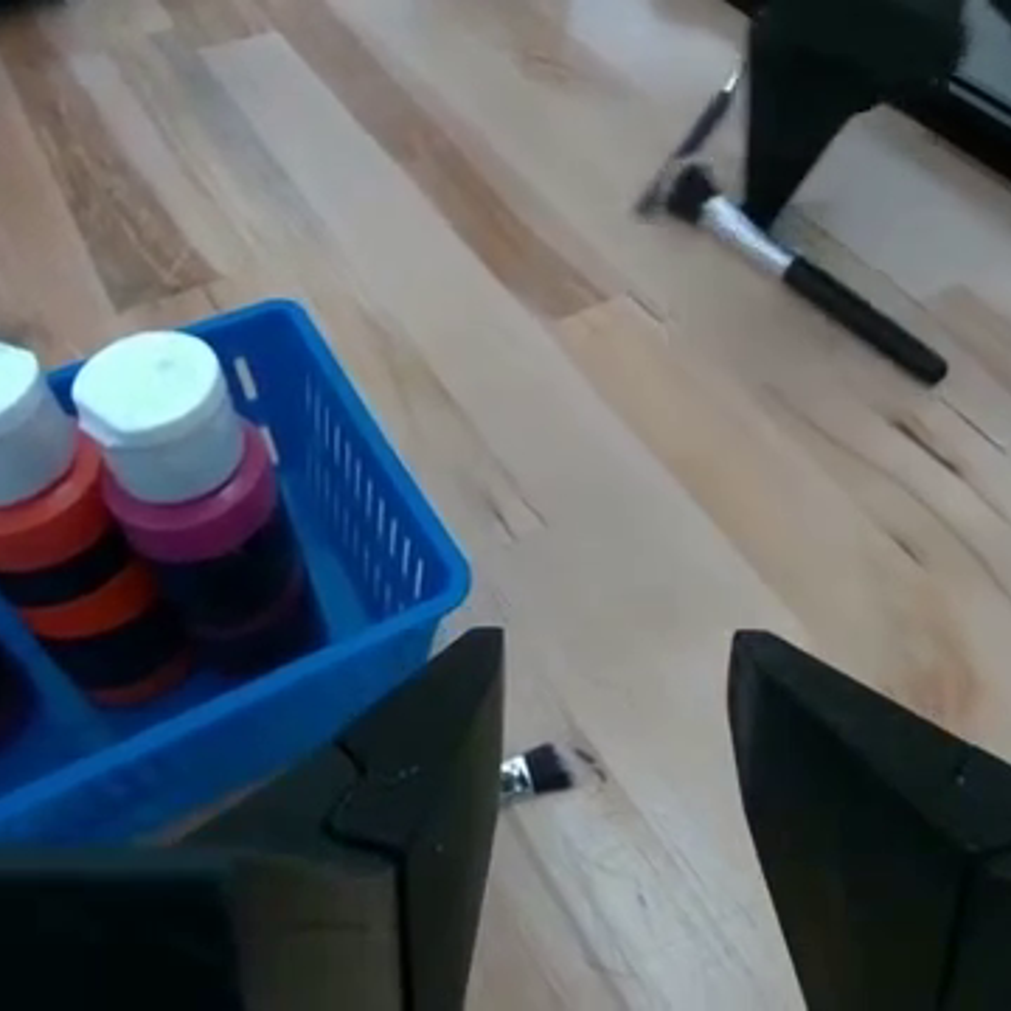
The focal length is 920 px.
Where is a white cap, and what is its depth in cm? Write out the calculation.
Position in the image: (150, 391)
Opposite edges: (130, 339), (186, 498)
Size in the image = √((186 - 130)² + (498 - 339)²) = 169 px
Physical size ≈ 3.2 cm
Distance = focal length × physical size / size in the image = 920 × 3.2 / 169 = 17.4 cm
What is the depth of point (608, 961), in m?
0.203
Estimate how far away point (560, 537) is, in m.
0.275
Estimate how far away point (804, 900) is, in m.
0.084
